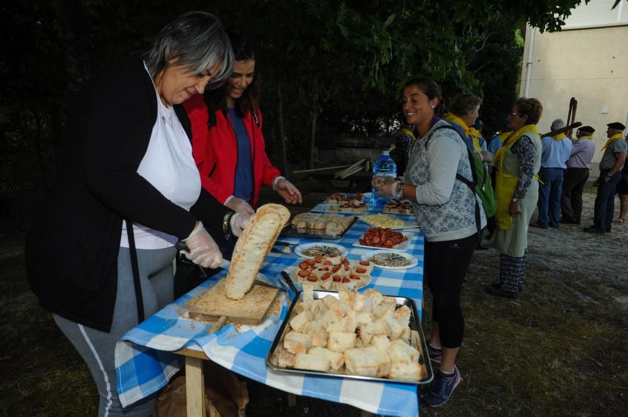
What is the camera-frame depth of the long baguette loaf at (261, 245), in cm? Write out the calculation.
Opposite edges: (278, 204), (226, 297)
Actual size parallel to the image plane ≈ 43.0 cm
Size in the image = sqrt((278 - 226)^2 + (297 - 204)^2) = 107 px
Focal length ≈ 390 px
Depth = focal length * actual size / size in the image = 390 * 43.0 / 107 = 156.7 cm
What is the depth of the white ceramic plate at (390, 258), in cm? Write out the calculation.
Opposite edges: (361, 257), (418, 262)
Actual size parallel to the image plane ≈ 33.5 cm
Size in the image = sqrt((418 - 361)^2 + (262 - 257)^2) = 57 px
Depth = focal length * actual size / size in the image = 390 * 33.5 / 57 = 229.2 cm
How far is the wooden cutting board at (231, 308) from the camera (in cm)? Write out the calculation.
Opposite edges: (187, 303), (270, 310)
Actual size parallel to the image plane ≈ 32.7 cm
Size in the image = sqrt((270 - 187)^2 + (310 - 303)^2) = 83 px
Depth = focal length * actual size / size in the image = 390 * 32.7 / 83 = 153.7 cm
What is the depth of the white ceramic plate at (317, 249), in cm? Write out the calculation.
Opposite edges: (293, 251), (346, 248)
Actual size parallel to the image plane ≈ 33.4 cm
Size in the image = sqrt((346 - 293)^2 + (251 - 248)^2) = 53 px
Depth = focal length * actual size / size in the image = 390 * 33.4 / 53 = 245.8 cm
